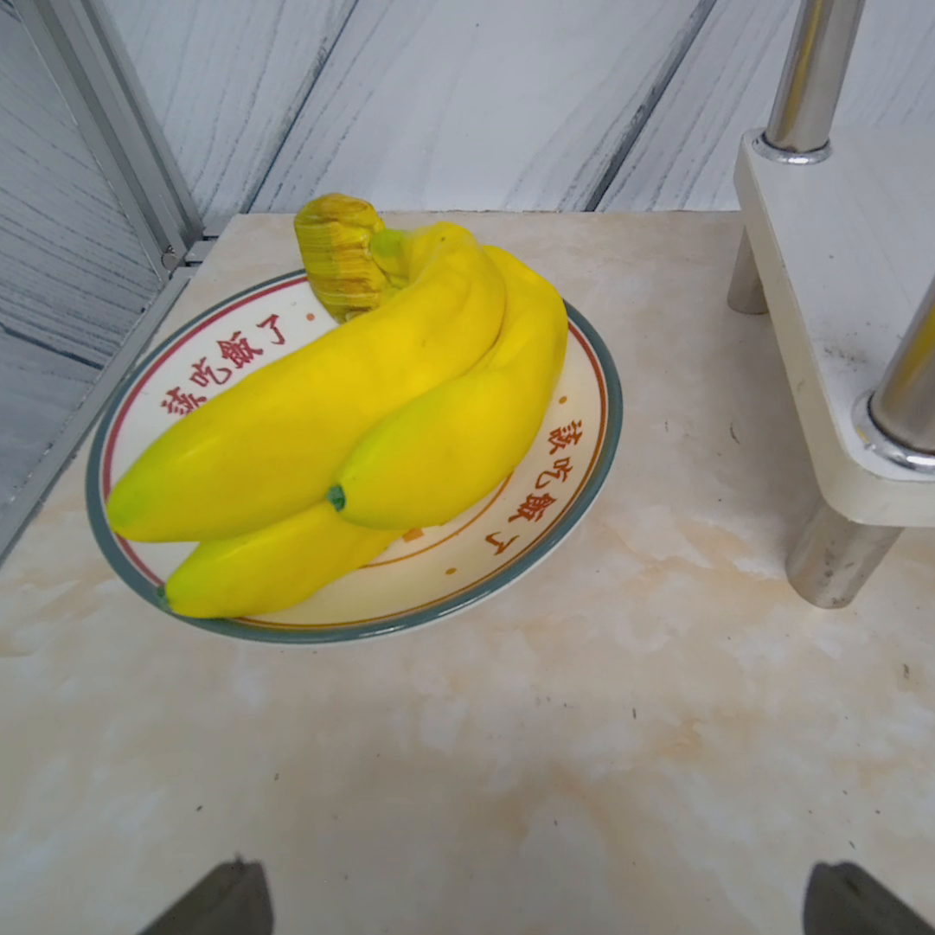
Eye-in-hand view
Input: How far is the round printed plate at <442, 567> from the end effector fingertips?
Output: 4 inches
